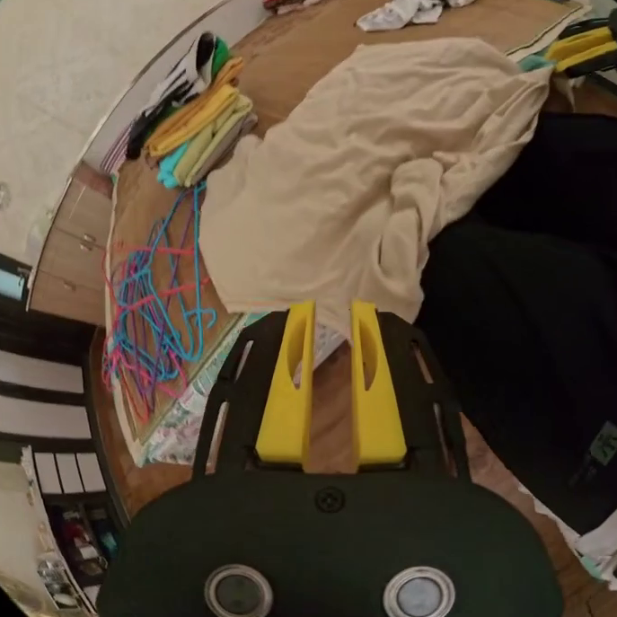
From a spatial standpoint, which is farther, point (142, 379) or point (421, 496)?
point (142, 379)

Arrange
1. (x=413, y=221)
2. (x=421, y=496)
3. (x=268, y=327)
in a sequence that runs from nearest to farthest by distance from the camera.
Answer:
(x=421, y=496) < (x=268, y=327) < (x=413, y=221)

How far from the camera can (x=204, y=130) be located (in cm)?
46.2

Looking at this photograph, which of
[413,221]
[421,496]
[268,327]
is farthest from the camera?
[413,221]

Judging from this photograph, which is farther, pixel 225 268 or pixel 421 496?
pixel 225 268

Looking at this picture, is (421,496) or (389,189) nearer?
(421,496)

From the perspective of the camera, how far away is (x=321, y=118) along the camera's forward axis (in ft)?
1.156

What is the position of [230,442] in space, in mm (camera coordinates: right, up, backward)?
(-23, -38, -66)

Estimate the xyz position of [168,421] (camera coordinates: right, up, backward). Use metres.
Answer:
(-0.272, -0.215, -0.422)

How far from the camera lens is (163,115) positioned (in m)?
0.371

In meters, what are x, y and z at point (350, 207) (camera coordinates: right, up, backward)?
(0.051, 0.126, -0.299)

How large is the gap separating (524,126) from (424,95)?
0.158 m

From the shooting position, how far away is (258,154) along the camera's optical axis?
40.9 centimetres

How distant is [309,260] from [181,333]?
283mm

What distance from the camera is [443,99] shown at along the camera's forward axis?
0.261 m

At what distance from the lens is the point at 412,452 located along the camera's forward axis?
60mm

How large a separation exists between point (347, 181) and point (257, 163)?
0.671 ft

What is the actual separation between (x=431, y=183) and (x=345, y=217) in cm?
11.2

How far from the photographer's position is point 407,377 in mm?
80

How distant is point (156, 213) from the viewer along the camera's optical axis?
667 millimetres

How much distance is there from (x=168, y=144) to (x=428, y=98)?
1.662 feet

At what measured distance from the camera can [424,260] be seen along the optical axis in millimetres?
237
